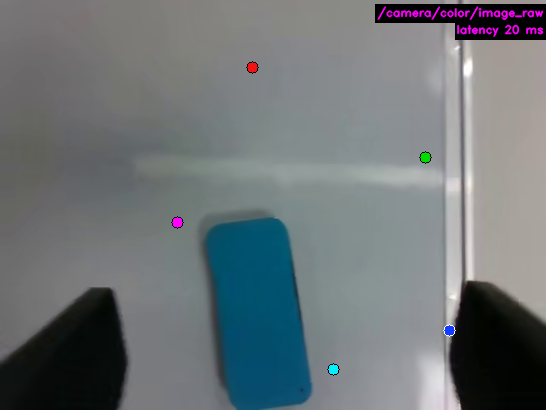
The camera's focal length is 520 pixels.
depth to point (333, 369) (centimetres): 32.0
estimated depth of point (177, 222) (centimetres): 33.0
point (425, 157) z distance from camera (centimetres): 34.0
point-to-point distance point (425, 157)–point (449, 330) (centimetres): 11.0
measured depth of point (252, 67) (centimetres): 34.6
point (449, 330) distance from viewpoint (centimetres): 32.4
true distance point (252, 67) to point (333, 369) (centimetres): 20.0
